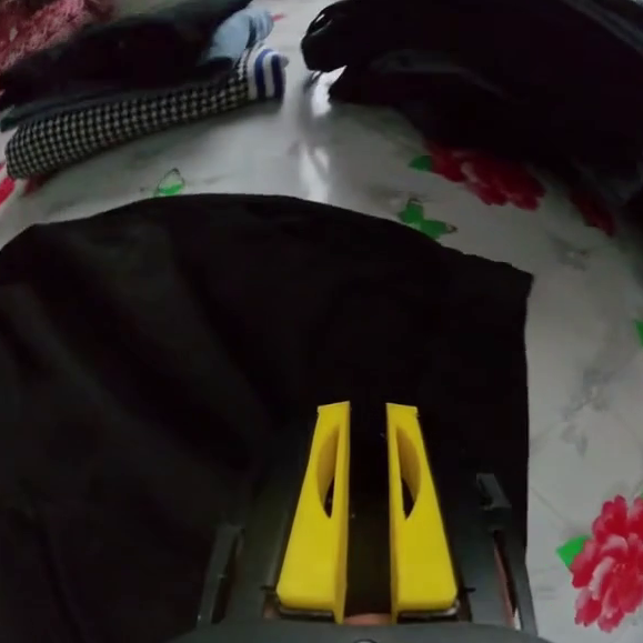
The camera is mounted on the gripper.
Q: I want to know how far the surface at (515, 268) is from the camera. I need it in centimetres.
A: 26.5 centimetres.
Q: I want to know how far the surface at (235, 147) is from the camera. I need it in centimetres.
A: 34.2 centimetres.
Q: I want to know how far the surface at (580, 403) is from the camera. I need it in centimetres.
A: 20.5 centimetres.
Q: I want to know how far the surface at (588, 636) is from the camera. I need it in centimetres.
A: 10.5 centimetres.
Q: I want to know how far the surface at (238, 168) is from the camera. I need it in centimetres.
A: 32.3 centimetres.
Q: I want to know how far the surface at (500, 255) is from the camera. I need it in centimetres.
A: 27.0 centimetres.
